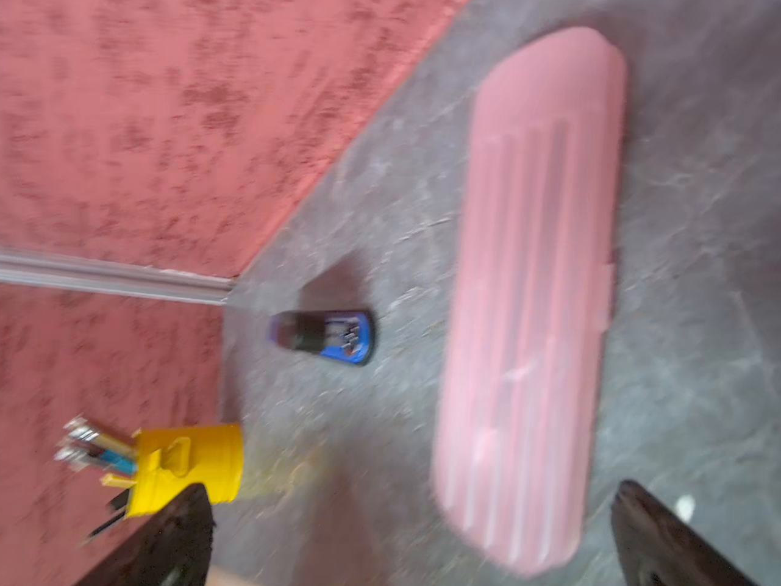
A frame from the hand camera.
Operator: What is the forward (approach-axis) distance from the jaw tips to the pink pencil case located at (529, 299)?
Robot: 102 millimetres.
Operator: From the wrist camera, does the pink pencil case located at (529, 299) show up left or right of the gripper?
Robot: Right.
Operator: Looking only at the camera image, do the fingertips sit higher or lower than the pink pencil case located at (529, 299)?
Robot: Lower.
